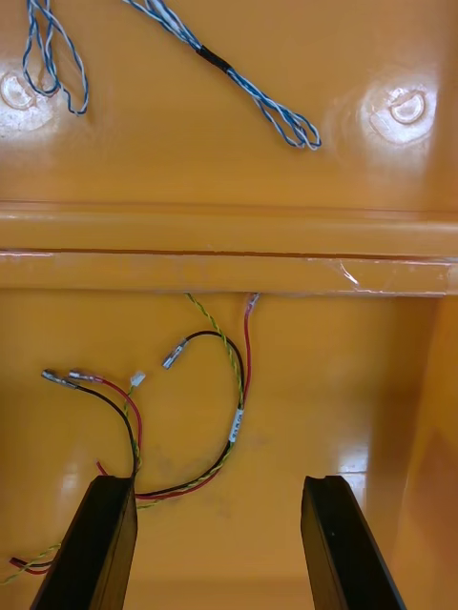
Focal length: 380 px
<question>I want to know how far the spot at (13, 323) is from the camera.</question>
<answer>222 millimeters.</answer>
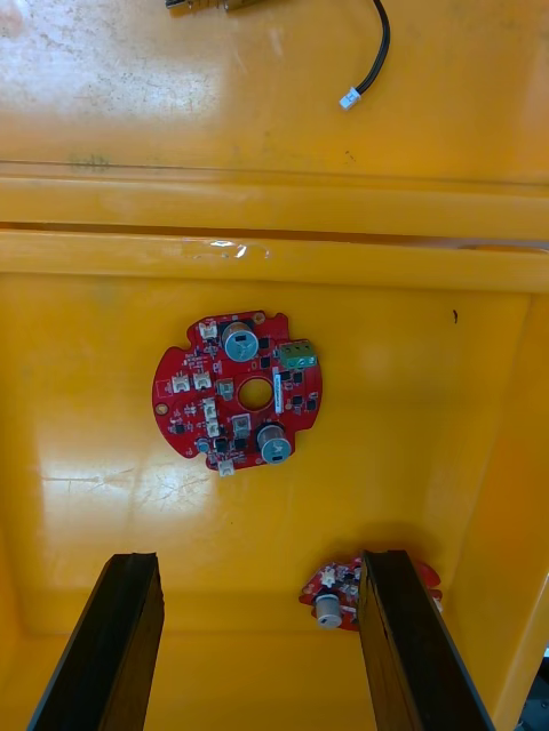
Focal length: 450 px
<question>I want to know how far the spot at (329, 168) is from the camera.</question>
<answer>210 millimeters.</answer>
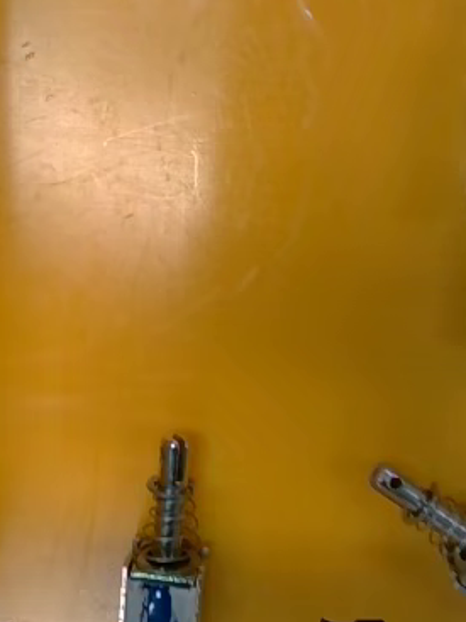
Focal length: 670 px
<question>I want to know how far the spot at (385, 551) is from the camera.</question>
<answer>136 millimeters.</answer>
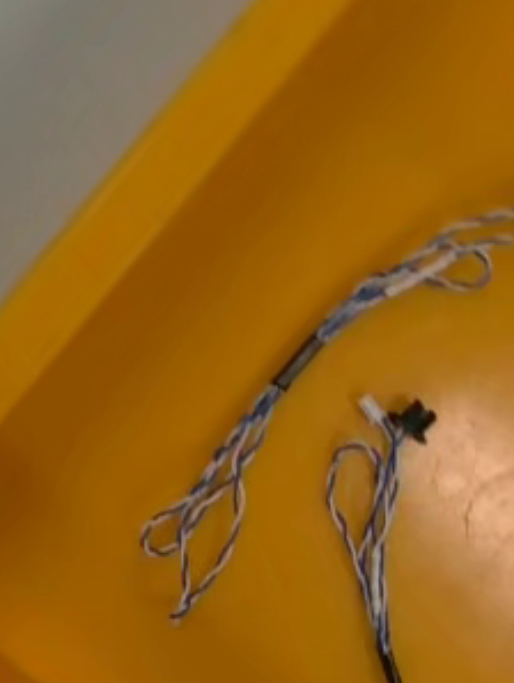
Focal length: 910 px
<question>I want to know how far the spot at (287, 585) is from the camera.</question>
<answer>286 millimeters.</answer>
